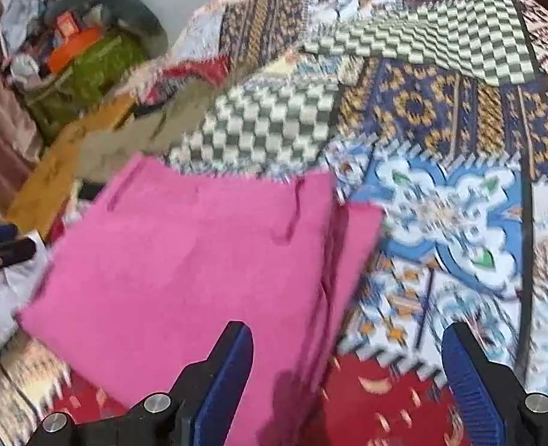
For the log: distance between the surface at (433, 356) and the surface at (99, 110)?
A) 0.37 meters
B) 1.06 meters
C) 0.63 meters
B)

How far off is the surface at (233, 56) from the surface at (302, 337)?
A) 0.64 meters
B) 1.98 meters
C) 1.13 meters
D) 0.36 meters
A)

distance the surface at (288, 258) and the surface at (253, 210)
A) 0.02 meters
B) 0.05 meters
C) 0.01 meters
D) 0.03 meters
B)

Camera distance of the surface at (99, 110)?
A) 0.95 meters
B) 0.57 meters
A)

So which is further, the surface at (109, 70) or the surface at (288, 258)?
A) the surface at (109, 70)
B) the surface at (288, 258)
A)

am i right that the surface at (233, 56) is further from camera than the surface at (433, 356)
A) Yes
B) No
A)

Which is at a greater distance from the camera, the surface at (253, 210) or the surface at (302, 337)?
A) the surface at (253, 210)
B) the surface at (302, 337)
A)

